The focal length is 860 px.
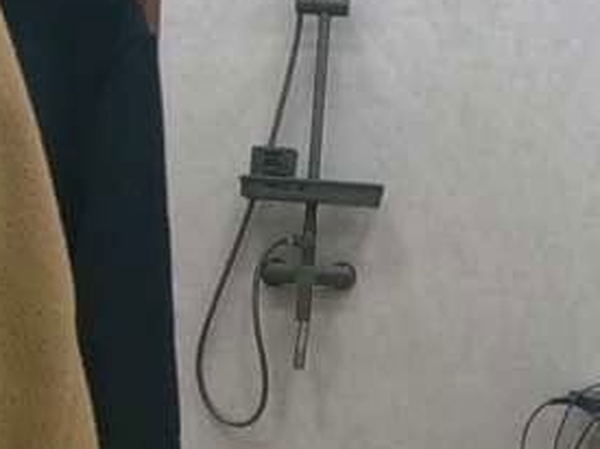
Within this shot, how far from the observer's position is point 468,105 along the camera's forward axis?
1.805 meters

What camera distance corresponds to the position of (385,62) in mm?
1818

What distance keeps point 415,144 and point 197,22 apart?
51.3cm

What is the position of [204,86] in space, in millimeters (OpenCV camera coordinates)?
(-197, -280, 1838)

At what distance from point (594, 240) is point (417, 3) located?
60.7 cm

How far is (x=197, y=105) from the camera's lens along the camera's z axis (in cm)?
183.8

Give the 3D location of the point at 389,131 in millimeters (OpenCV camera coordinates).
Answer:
(185, -186, 1813)

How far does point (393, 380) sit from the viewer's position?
1796 mm

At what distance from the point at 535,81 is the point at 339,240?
1.689 feet

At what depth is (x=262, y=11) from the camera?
6.022ft

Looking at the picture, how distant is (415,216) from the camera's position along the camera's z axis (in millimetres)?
1804

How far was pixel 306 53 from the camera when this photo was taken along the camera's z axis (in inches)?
71.66

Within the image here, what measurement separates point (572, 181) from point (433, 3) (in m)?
0.463

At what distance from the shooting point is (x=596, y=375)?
177.0cm

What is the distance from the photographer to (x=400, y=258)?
1.803 meters

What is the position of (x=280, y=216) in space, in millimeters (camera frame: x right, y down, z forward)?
(-40, -12, 1809)
